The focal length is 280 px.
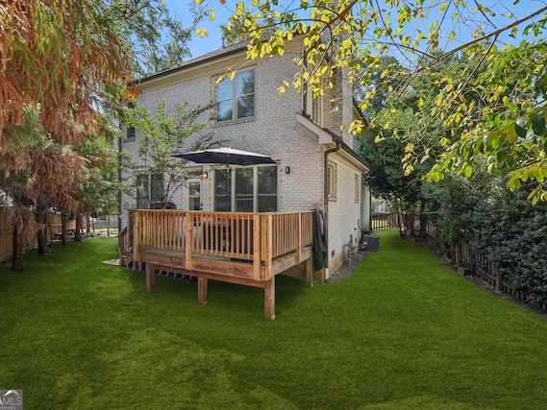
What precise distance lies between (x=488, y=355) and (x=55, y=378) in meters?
5.70

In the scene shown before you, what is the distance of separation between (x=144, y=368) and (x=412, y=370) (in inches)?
136

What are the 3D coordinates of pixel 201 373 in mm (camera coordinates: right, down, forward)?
(-920, 2142, 3578)

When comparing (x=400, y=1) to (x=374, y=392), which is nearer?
(x=374, y=392)

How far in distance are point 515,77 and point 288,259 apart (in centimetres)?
468

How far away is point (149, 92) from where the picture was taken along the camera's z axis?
1107 centimetres

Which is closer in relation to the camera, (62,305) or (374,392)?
(374,392)

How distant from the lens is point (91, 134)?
739 cm

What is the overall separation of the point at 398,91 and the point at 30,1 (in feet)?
13.6

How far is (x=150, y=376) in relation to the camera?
347 centimetres

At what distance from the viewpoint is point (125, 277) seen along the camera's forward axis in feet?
26.1

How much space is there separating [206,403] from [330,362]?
1693 mm

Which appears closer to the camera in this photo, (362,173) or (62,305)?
(62,305)

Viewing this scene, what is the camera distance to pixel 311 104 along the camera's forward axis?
8.54m

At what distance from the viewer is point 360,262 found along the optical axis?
10.4 m

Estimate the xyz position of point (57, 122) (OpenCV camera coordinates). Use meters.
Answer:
(-2.72, -1.04, 3.50)

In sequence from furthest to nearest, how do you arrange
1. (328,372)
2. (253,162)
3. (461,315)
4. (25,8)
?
(253,162) > (461,315) > (328,372) > (25,8)

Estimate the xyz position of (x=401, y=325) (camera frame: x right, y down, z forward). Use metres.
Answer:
(2.23, 2.11, 4.95)

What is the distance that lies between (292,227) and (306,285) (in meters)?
1.96

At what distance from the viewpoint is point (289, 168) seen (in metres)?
8.08

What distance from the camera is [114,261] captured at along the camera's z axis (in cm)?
983

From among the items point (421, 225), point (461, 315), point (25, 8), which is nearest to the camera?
point (25, 8)

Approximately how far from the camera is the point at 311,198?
25.6 ft
